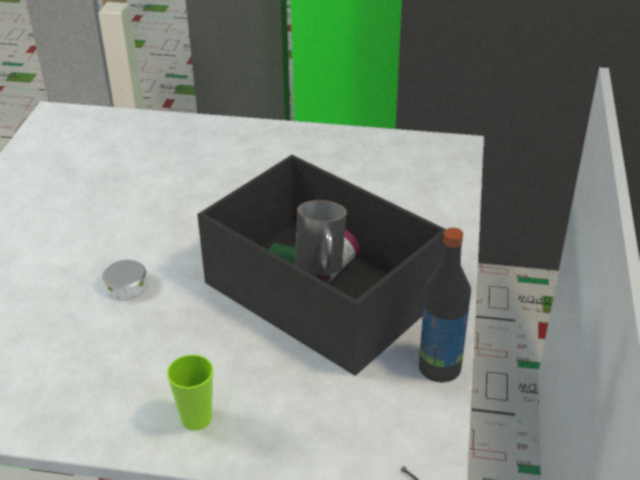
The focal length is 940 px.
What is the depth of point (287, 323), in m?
1.706
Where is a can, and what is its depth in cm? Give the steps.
Location: (125, 279)
Opposite edges: (102, 279), (147, 279)
Size in the image = 147 - 102 = 45 px
True size ≈ 8.5 cm
Distance from the camera = focal length × true size / size in the image = 940 × 8.5 / 45 = 177.6 cm
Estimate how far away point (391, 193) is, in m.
2.064
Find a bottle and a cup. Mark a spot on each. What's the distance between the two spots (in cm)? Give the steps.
Bottle: at (445, 314), depth ≈ 152.7 cm
Cup: at (195, 397), depth ≈ 148.9 cm
Offset across the image ≈ 42.2 cm
Depth offset = 152.7 - 148.9 = 3.8 cm
Total distance = √(offset across the image² + depth offset²) = √(42.2² + 3.8²) = 42.4 cm
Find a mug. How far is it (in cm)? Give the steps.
Location: (320, 237)
Opposite edges: (296, 236), (343, 239)
Size in the image = √((343 - 296)² + (239 - 236)²) = 47 px
True size ≈ 8.6 cm
Distance from the camera = focal length × true size / size in the image = 940 × 8.6 / 47 = 172.0 cm
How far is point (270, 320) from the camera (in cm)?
174.0
